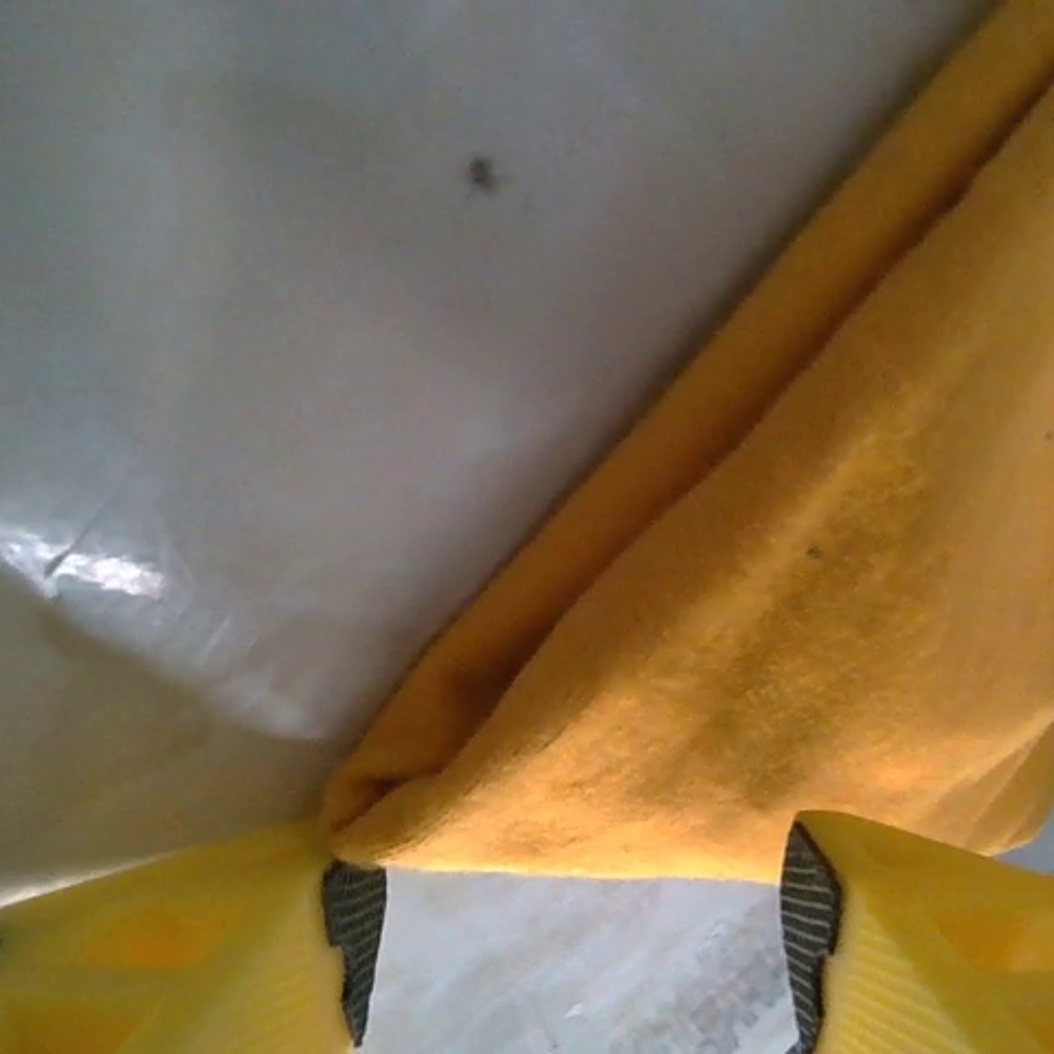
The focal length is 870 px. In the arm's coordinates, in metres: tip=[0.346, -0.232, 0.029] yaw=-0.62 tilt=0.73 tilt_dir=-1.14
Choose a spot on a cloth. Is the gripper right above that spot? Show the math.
Cloth: at (848, 582)
Where the gripper would land: (574, 841)
Offset right in the image ≈ 0.033 m
Offset up in the image ≈ 0.022 m
Image right, in the arm's axes = (cos(yaw), sin(yaw)) = (cos(-0.62), sin(-0.62)) = (0.814, -0.581)
Image up, in the arm's axes = (-sin(yaw), cos(yaw)) = (0.581, 0.814)
Move = offset right × image right + offset up × image up = 0.033 × (0.814, -0.581) + 0.022 × (0.581, 0.814) = (0.040, -0.001) m
Goal = tip + move = (0.346, -0.232) + (0.040, -0.001) = (0.386, -0.233) m
Length of the move = √(0.040² + (-0.001)²) = 0.040 m
Lined up (within 0.02 m)? 0.040 ≥ 0.02, so no
